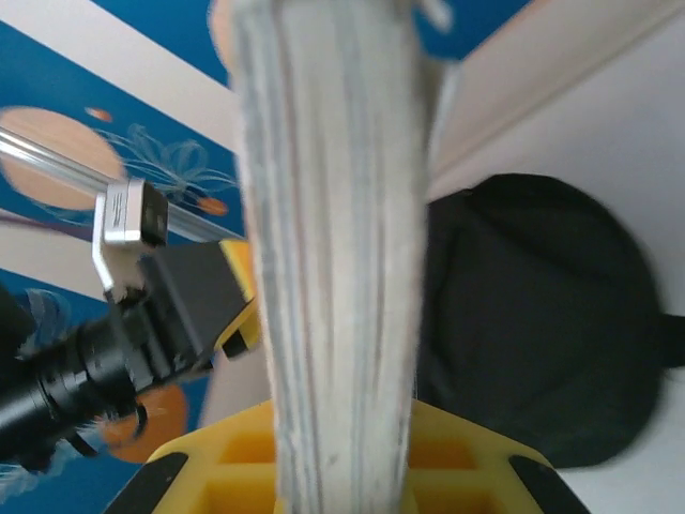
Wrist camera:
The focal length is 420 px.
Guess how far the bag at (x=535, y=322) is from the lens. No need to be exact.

Approximately 375 mm.

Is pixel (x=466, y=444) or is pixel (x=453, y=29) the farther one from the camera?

Pixel (x=453, y=29).

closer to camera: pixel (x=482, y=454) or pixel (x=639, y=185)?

Pixel (x=482, y=454).

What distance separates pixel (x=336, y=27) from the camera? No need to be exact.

Approximately 43 mm.

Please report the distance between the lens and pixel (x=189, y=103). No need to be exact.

Approximately 715 mm.

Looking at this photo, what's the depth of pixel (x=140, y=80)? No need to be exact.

Approximately 685 mm.

